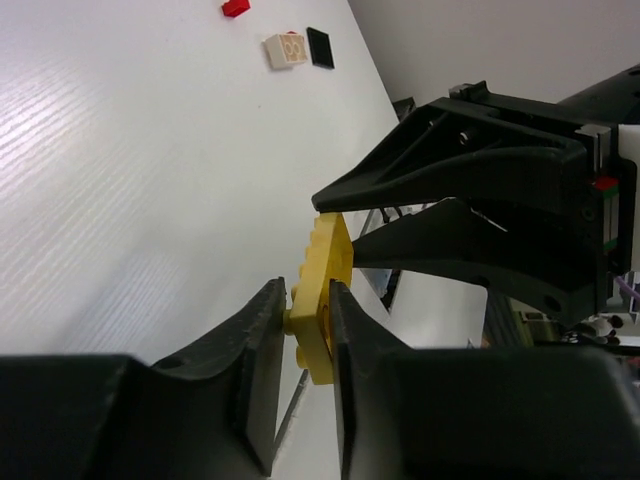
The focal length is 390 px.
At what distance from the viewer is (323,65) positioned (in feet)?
1.747

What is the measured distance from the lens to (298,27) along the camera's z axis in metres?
0.498

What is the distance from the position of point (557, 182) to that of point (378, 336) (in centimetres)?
8.5

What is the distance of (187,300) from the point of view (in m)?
0.331

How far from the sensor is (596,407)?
31 millimetres

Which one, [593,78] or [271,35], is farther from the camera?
[593,78]

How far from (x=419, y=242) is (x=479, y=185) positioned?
0.058 m

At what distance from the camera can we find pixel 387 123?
2.268 ft

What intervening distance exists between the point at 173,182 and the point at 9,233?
123 millimetres

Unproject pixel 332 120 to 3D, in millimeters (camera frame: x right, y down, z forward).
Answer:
(12, -167, 544)

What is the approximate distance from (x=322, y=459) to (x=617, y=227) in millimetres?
420

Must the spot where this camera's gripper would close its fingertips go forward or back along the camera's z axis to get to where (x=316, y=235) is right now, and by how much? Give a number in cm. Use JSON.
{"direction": "forward", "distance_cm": 2.9}

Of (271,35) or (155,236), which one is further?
(271,35)

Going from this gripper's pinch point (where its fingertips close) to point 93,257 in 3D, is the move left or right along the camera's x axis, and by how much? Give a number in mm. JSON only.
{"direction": "left", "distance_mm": 155}

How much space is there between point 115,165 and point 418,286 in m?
0.575

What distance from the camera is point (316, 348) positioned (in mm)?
135

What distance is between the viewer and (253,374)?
9.2 cm

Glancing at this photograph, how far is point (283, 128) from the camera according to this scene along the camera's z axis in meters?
0.456

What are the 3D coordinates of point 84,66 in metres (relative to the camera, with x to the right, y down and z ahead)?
(-0.172, -0.125, 0.278)

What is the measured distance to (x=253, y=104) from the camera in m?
0.418

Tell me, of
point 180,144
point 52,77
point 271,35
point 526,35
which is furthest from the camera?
point 526,35

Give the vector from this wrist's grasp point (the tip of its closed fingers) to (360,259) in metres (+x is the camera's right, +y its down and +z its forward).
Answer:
(0.027, -0.008, 0.068)

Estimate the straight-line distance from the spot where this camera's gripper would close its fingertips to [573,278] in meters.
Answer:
0.106

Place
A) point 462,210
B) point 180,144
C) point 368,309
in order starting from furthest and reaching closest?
point 368,309
point 180,144
point 462,210

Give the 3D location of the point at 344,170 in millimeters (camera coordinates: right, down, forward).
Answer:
(29, -99, 558)

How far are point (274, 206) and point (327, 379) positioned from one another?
31.1 centimetres

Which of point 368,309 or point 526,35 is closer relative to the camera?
point 368,309
